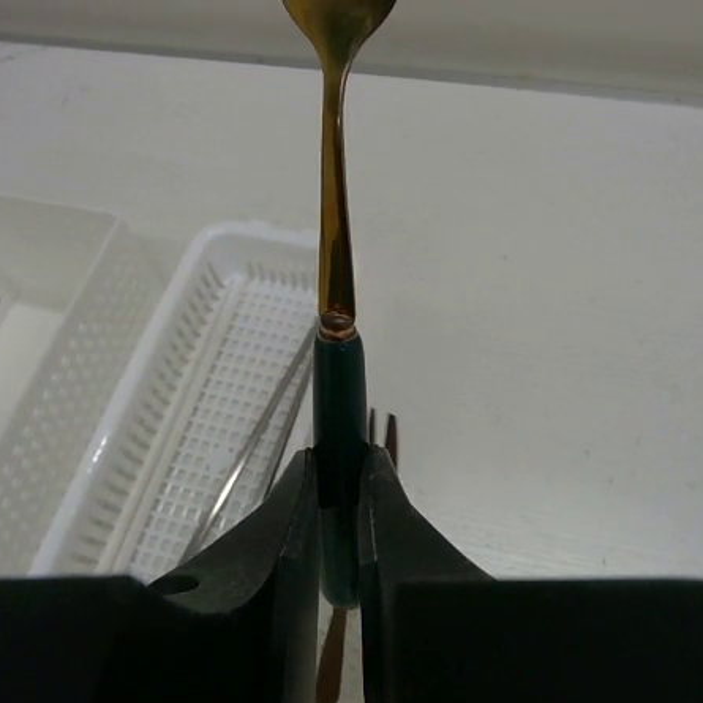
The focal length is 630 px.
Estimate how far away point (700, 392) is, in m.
0.355
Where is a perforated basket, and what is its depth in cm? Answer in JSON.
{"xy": [233, 319], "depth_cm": 38.8}
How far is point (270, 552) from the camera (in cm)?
8.6
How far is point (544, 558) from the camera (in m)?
0.318
